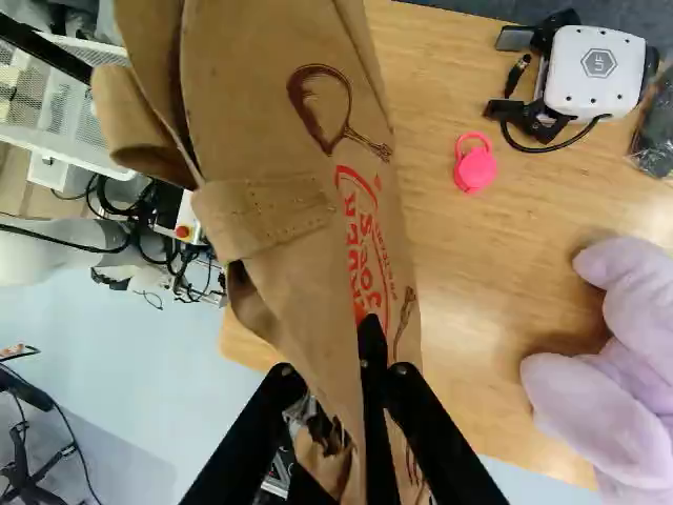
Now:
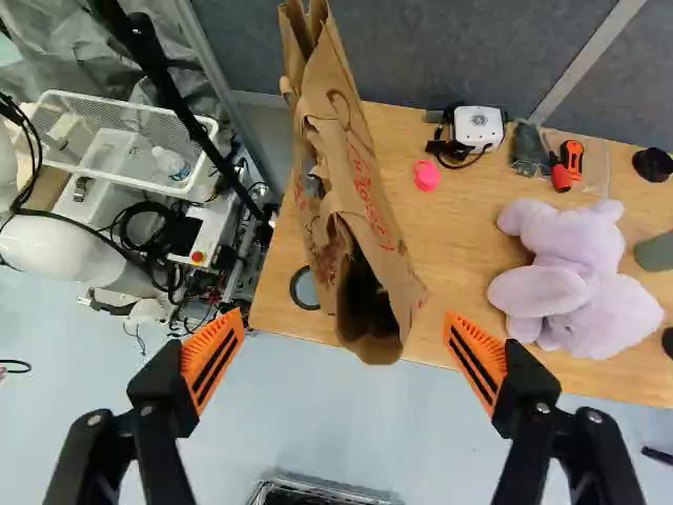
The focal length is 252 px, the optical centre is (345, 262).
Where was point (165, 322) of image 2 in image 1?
[169, 288]
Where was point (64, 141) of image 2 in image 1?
[13, 91]
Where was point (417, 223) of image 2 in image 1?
[443, 246]
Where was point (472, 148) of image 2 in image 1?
[572, 119]
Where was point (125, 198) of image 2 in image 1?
hidden
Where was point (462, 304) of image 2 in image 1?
[480, 370]
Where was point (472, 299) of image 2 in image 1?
[496, 365]
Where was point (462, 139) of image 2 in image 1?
[556, 102]
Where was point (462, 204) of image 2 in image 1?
[523, 220]
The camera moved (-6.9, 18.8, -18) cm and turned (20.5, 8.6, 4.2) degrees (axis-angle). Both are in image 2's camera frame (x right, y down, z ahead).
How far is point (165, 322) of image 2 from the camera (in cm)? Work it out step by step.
In image 1: (169, 288)
Lens distortion: small
With the camera's turn undone = (169, 288) rotated by (-20.5, -8.6, -4.2) degrees = (82, 418)
Disparity in y = 418 - 322 = 96 px
Pixels from centre = 418 - 262 = 156 px
Depth = (focal length × move down - pixels from centre × move ahead) / disparity = (252 × 18.8 - 156 × (-18)) / 96 = (4737.6 - (-2808)) / 96 = 7545.6 / 96 = 78.6 cm
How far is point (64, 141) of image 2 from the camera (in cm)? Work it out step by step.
In image 1: (13, 91)
Lens distortion: too large to triangulate
Estimated depth ≈ 67.5 cm
